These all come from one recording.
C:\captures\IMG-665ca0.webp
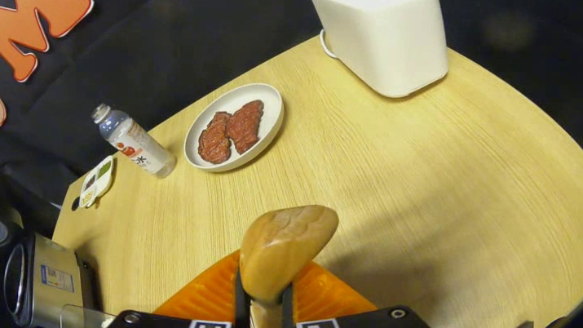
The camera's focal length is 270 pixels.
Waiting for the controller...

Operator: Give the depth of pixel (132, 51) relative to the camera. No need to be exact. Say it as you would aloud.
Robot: Nineteen inches.
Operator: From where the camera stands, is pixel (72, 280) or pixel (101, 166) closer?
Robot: Pixel (72, 280).
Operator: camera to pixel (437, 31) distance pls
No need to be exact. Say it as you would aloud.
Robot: Nine inches.
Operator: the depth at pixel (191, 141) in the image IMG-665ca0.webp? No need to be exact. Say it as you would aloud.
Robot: Eighteen inches.
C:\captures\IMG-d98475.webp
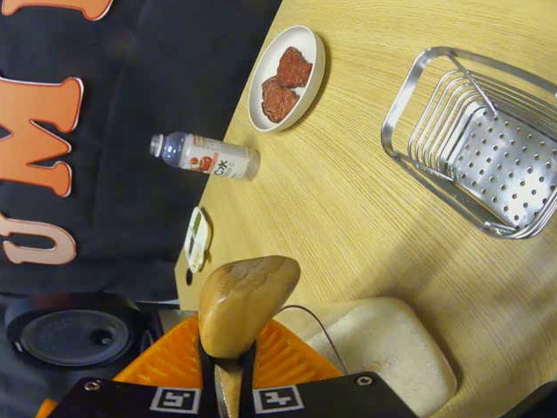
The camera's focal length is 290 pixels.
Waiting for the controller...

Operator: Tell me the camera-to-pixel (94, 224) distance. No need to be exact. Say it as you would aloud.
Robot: Twenty-eight inches.
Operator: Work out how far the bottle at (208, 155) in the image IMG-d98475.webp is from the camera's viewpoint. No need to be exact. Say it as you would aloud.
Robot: Seventeen inches.
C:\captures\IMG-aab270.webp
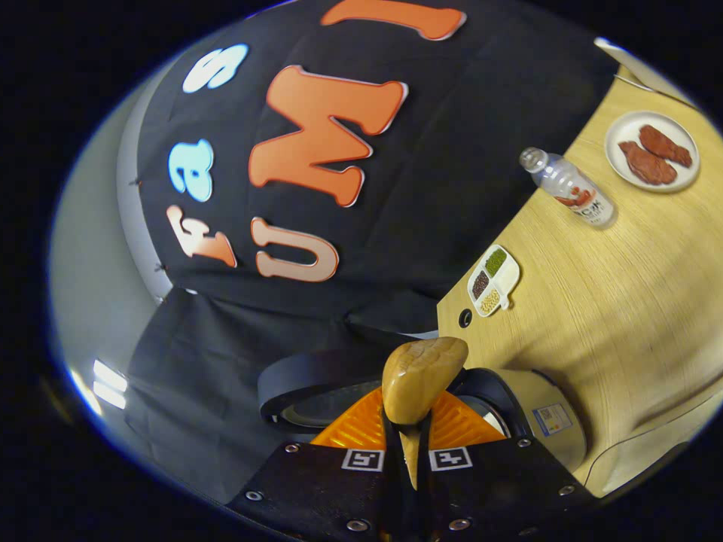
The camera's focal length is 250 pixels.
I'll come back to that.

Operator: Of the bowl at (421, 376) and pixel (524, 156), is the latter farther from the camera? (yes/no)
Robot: Yes.
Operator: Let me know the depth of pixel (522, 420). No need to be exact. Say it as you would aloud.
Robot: Six inches.
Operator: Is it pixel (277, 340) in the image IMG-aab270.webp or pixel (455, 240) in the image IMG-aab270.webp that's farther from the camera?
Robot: Pixel (277, 340) in the image IMG-aab270.webp.
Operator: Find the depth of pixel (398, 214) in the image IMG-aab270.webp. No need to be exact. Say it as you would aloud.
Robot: Twenty-three inches.
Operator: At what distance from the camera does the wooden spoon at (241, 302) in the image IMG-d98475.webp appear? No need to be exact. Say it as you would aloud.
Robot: Four inches.
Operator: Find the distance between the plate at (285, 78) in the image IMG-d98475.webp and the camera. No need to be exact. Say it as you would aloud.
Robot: Sixteen inches.
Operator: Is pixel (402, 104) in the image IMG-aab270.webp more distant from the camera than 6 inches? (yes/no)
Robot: Yes.
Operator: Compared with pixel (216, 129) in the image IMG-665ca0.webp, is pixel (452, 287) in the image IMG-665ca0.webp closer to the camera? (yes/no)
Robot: Yes.
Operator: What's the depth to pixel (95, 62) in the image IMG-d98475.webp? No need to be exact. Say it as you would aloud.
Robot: Seventeen inches.
